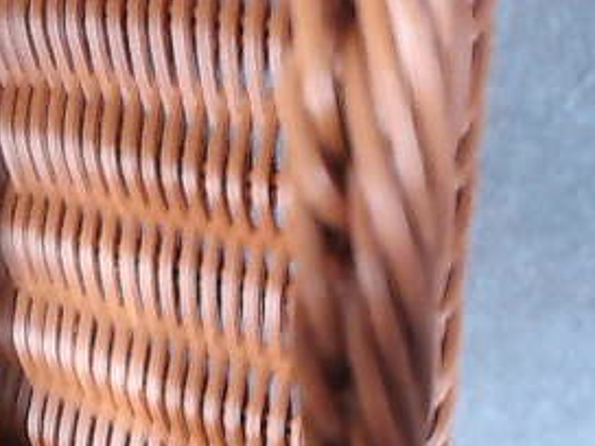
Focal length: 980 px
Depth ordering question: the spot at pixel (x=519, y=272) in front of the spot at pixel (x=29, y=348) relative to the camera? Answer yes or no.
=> No.
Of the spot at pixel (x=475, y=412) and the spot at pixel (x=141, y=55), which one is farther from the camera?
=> spot at pixel (x=475, y=412)
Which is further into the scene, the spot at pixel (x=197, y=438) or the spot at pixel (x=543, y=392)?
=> spot at pixel (x=543, y=392)
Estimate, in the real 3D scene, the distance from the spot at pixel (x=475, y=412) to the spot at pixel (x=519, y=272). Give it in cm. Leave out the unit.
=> 4.7
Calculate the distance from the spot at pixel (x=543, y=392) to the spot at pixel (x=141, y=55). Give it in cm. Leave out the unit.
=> 17.2
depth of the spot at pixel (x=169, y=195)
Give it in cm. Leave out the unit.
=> 19.3
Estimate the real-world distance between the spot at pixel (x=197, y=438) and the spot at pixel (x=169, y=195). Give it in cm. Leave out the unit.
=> 4.8
